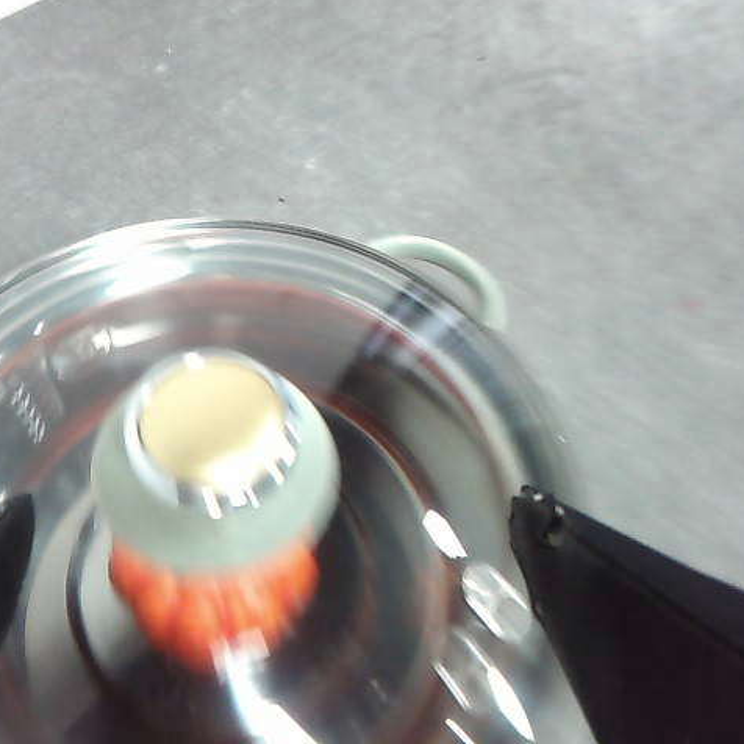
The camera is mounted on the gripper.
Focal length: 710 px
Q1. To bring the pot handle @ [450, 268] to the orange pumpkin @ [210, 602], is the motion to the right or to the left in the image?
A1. left

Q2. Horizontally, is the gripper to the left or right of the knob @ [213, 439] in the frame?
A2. right

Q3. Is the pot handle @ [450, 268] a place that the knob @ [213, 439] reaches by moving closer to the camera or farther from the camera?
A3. farther

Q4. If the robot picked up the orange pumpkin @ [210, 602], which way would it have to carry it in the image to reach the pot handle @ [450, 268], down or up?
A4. up

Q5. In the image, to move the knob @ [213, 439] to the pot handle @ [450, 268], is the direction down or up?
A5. up

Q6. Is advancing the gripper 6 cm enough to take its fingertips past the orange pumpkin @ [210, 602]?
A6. no

